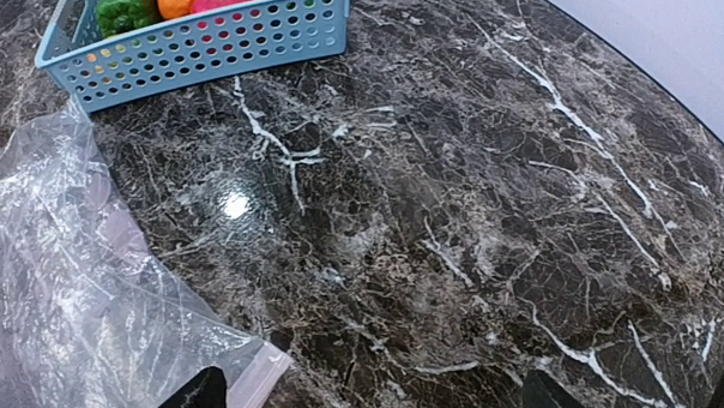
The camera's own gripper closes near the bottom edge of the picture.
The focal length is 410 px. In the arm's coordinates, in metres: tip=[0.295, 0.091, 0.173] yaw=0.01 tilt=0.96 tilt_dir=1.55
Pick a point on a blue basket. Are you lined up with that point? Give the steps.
Blue basket: pixel (276, 30)
Where the gripper would land, going straight down: (361, 397)
Gap right in the image ≈ -0.076 m
Gap up in the image ≈ 0.273 m
Image right, in the arm's axes = (cos(yaw), sin(yaw)) = (cos(0.01), sin(0.01)) = (1.000, 0.010)
Image up, in the arm's axes = (-sin(yaw), cos(yaw)) = (-0.010, 1.000)
Move = gap right · image right + gap up · image up = -0.076 · (1.000, 0.010) + 0.273 · (-0.010, 1.000) = (-0.079, 0.272) m
New position = tip + move = (0.295, 0.091) + (-0.079, 0.272) = (0.216, 0.363) m
Length of the move = √((-0.079)² + 0.272²) = 0.283 m
Lined up (within 0.02 m)? 0.283 ≥ 0.02, so no
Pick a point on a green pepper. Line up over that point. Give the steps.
Green pepper: pixel (128, 9)
Where the gripper would land, going straight down: (361, 397)
Gap right in the image ≈ -0.231 m
Gap up in the image ≈ 0.307 m
Image right, in the arm's axes = (cos(yaw), sin(yaw)) = (cos(0.01), sin(0.01)) = (1.000, 0.010)
Image up, in the arm's axes = (-sin(yaw), cos(yaw)) = (-0.010, 1.000)
Move = gap right · image right + gap up · image up = -0.231 · (1.000, 0.010) + 0.307 · (-0.010, 1.000) = (-0.234, 0.305) m
New position = tip + move = (0.295, 0.091) + (-0.234, 0.305) = (0.061, 0.396) m
Length of the move = √((-0.234)² + 0.305²) = 0.384 m
Lined up before moving (within 0.02 m)? 0.384 ≥ 0.02, so no
